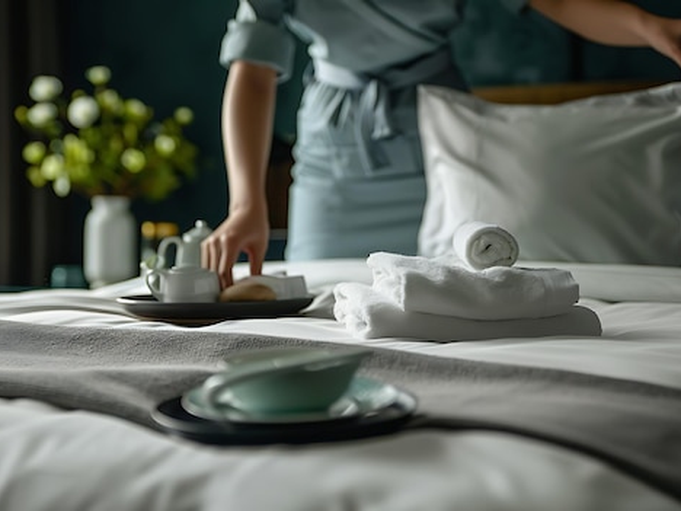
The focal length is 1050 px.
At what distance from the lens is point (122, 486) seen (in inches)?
30.1

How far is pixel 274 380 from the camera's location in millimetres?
846

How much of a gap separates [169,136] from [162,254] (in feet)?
6.47

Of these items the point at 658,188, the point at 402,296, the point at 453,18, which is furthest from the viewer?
the point at 453,18

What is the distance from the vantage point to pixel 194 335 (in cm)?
127

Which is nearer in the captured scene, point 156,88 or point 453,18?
point 453,18

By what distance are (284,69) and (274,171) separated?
1.21 meters

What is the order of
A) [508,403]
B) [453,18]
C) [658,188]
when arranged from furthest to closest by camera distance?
[453,18], [658,188], [508,403]

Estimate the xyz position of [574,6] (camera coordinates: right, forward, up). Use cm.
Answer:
(59, 269, 63)

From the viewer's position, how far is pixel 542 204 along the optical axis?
211 centimetres

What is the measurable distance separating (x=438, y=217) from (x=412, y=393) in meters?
1.41

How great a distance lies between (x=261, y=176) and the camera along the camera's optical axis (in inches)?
93.9

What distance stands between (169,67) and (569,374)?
3586 millimetres

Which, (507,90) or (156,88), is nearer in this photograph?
(507,90)

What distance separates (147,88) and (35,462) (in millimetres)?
3742

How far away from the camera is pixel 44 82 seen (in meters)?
3.79

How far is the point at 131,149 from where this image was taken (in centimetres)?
382

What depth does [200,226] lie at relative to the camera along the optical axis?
2180 millimetres

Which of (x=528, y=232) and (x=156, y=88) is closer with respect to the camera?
(x=528, y=232)

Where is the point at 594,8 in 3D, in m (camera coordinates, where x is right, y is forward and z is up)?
(0.63, 2.65, 0.62)

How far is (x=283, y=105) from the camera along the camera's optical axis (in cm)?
401

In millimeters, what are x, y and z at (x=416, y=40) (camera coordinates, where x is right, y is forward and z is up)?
(194, 2693, 548)

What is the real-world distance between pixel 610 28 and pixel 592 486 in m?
2.09
